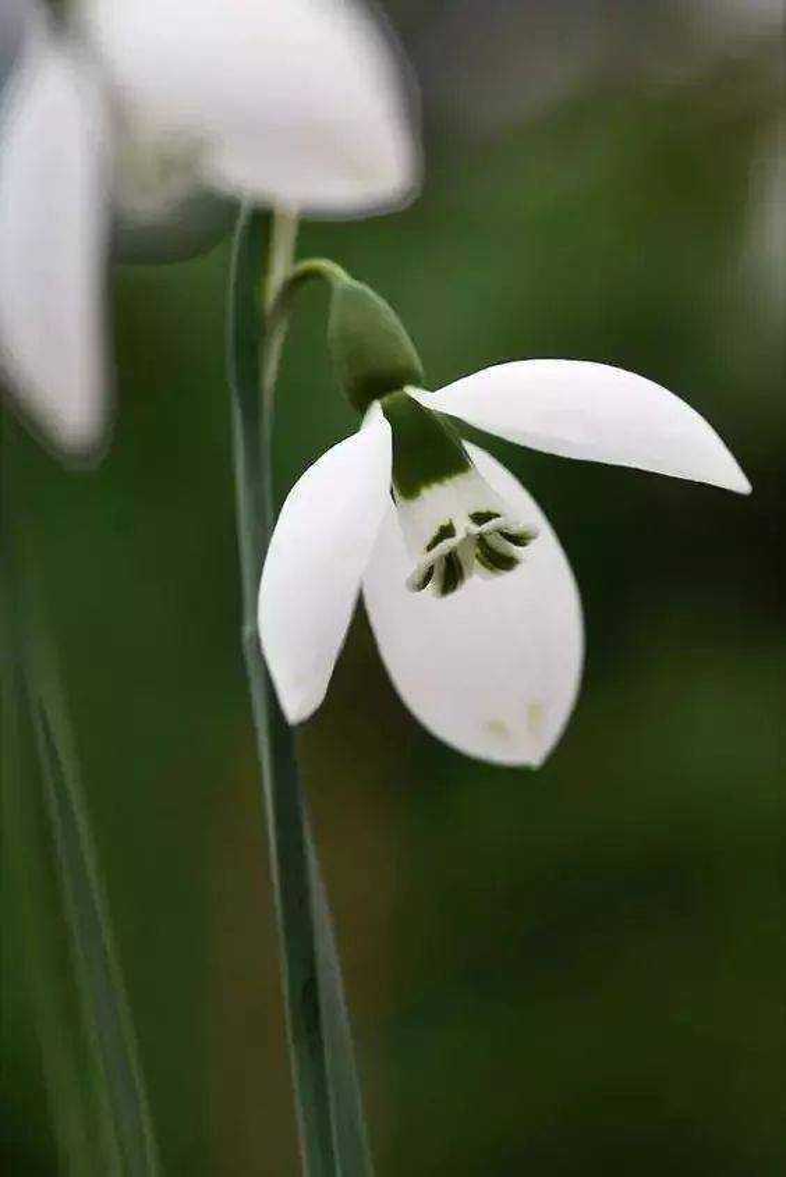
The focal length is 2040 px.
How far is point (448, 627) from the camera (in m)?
0.154
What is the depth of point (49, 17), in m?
0.119
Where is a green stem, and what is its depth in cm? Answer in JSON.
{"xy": [278, 740], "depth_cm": 13.7}
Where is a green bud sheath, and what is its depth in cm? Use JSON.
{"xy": [370, 344], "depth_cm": 14.2}
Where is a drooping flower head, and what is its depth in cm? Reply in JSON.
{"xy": [456, 535], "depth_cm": 14.4}
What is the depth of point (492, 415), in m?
0.137
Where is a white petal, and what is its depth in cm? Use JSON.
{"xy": [592, 418], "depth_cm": 13.5}
